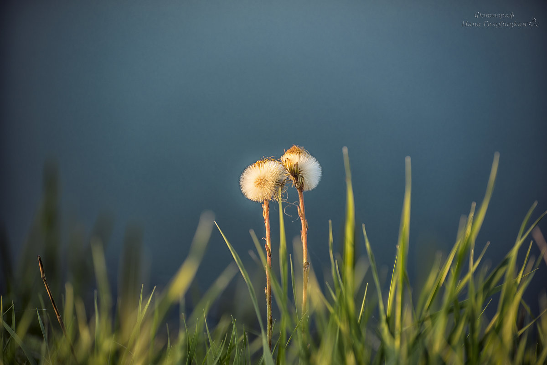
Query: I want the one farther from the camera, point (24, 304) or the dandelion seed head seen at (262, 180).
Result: I'd go with the dandelion seed head seen at (262, 180).
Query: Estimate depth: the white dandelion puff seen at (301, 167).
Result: Depth: 28.7 cm.
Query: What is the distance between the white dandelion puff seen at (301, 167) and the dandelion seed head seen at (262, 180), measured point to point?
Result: 2.8 cm
